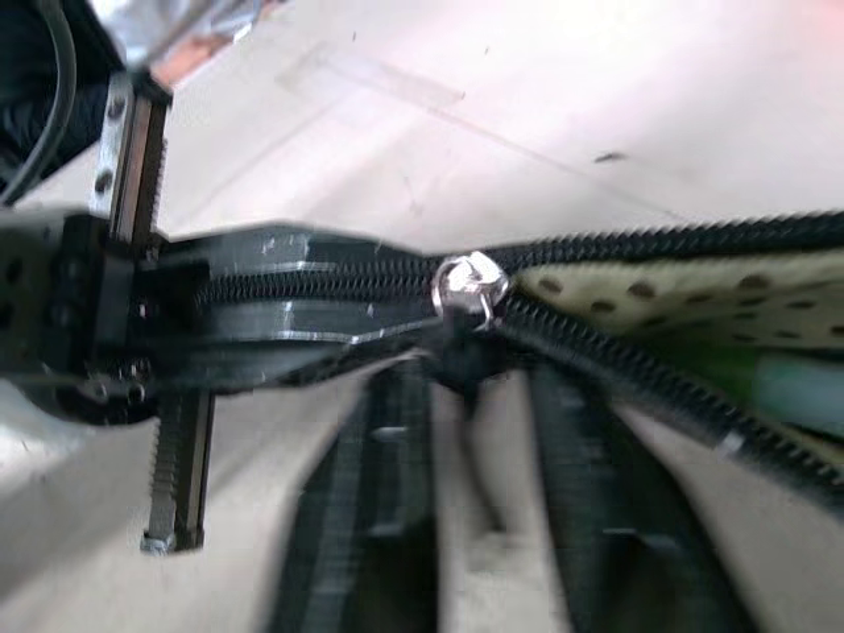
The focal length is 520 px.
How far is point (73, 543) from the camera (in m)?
0.232
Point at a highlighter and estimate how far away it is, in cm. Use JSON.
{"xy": [791, 394], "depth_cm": 7.7}
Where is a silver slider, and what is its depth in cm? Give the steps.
Pixel: (470, 282)
Edges: (436, 271), (497, 303)
Size in pixels = sqrt((497 - 436)^2 + (303 - 271)^2) = 69 px
True size: about 1.1 cm
Depth = focal length * true size / size in pixels = 520 * 1.1 / 69 = 8.3 cm
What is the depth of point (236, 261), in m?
0.113
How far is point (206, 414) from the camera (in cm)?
12.4
